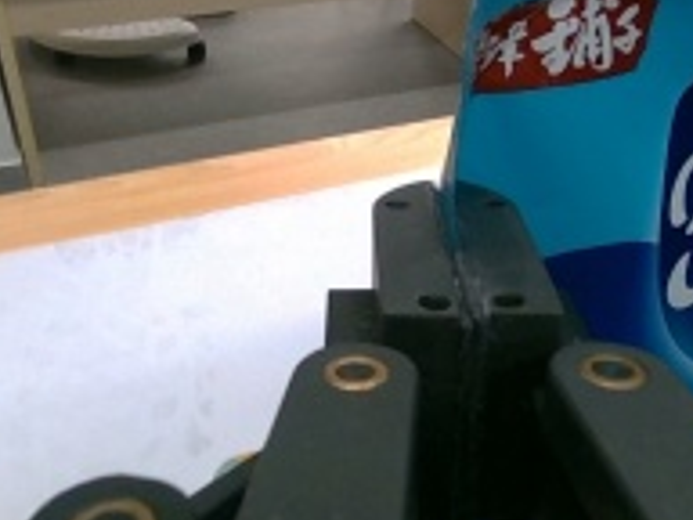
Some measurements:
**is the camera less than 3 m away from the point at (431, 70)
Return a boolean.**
True

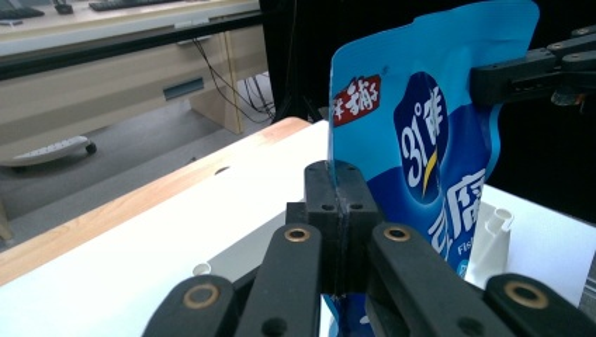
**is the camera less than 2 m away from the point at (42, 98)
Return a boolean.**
True

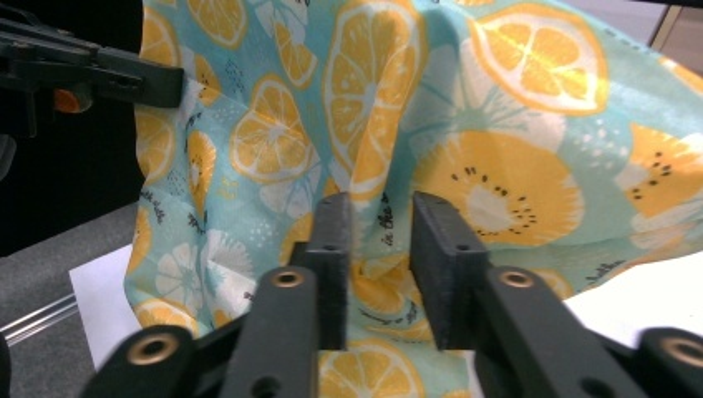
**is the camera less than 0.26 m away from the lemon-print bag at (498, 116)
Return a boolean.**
True

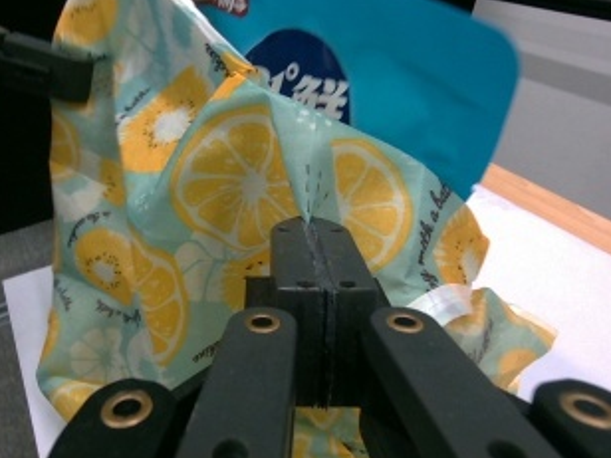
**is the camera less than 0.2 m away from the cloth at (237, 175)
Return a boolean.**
True

